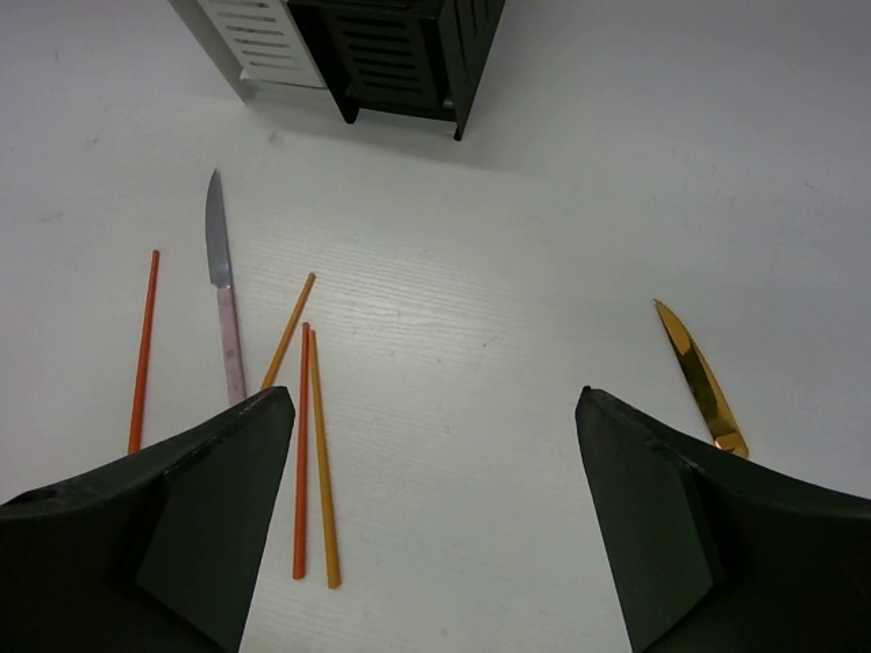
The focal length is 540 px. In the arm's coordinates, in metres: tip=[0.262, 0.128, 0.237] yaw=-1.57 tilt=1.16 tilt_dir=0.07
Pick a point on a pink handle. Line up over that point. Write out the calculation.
Pink handle: pixel (234, 370)
Where the gripper would land: (491, 453)
Offset right in the image ≈ -0.200 m
Offset up in the image ≈ 0.065 m
Image right, in the arm's axes = (cos(yaw), sin(yaw)) = (cos(-1.57), sin(-1.57)) = (0.001, -1.000)
Image up, in the arm's axes = (-sin(yaw), cos(yaw)) = (1.000, 0.001)
Move = offset right * image right + offset up * image up = -0.200 * (0.001, -1.000) + 0.065 * (1.000, 0.001) = (0.065, 0.200) m
New position = tip + move = (0.262, 0.128) + (0.065, 0.200) = (0.327, 0.328) m
Length of the move = sqrt(0.065^2 + 0.200^2) = 0.210 m
Lined up before the move (within 0.02 m)? 0.210 >= 0.02, so no
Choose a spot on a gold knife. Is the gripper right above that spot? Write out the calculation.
Gold knife: pixel (709, 397)
Where the gripper would land: (491, 453)
Offset right in the image ≈ 0.148 m
Offset up in the image ≈ 0.035 m
Image right, in the arm's axes = (cos(yaw), sin(yaw)) = (cos(-1.57), sin(-1.57)) = (0.001, -1.000)
Image up, in the arm's axes = (-sin(yaw), cos(yaw)) = (1.000, 0.001)
Move = offset right * image right + offset up * image up = 0.148 * (0.001, -1.000) + 0.035 * (1.000, 0.001) = (0.035, -0.148) m
New position = tip + move = (0.262, 0.128) + (0.035, -0.148) = (0.297, -0.020) m
Length of the move = sqrt(0.035^2 + (-0.148)^2) = 0.152 m
Lined up (within 0.02 m)? 0.152 >= 0.02, so no
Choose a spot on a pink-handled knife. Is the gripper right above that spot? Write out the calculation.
Pink-handled knife: pixel (215, 221)
Where the gripper would land: (491, 453)
Offset right in the image ≈ -0.235 m
Offset up in the image ≈ 0.201 m
Image right, in the arm's axes = (cos(yaw), sin(yaw)) = (cos(-1.57), sin(-1.57)) = (0.001, -1.000)
Image up, in the arm's axes = (-sin(yaw), cos(yaw)) = (1.000, 0.001)
Move = offset right * image right + offset up * image up = -0.235 * (0.001, -1.000) + 0.201 * (1.000, 0.001) = (0.201, 0.235) m
New position = tip + move = (0.262, 0.128) + (0.201, 0.235) = (0.463, 0.363) m
Length of the move = sqrt(0.201^2 + 0.235^2) = 0.309 m
Lined up (within 0.02 m)? 0.309 >= 0.02, so no
